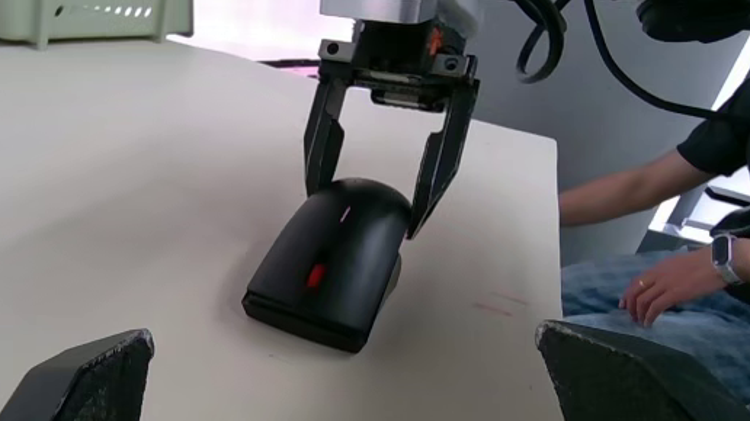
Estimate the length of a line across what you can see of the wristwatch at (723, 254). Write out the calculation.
Physical span ≈ 7.3 cm
Opposite edges: (720, 236), (730, 285)
Span in the image = √((730 − 720)² + (285 − 236)²) = 50 px
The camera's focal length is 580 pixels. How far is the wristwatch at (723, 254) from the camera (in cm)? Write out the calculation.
Distance = focal length × physical span / span in the image = 580 × 7.3 / 50 = 84.7 cm
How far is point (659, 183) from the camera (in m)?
1.102
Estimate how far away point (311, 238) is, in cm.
26.6
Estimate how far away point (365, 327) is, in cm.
24.3
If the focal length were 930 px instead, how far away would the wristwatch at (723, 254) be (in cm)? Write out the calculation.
Distance = focal length × physical span / span in the image = 930 × 7.3 / 50 = 135.8 cm
